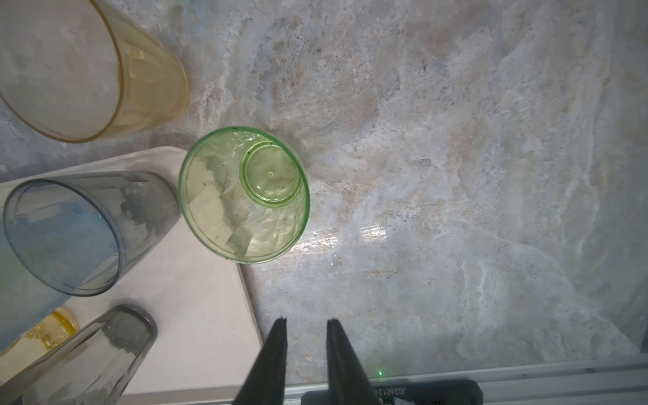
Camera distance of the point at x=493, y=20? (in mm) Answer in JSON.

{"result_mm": 160}

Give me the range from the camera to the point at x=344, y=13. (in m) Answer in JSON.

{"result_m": 0.165}

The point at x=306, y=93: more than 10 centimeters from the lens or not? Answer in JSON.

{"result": true}

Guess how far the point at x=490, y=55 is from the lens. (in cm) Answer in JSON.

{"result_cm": 16.6}

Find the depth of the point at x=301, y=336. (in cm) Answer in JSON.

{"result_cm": 25.0}

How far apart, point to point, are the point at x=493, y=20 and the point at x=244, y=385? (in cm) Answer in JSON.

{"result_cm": 24.3}

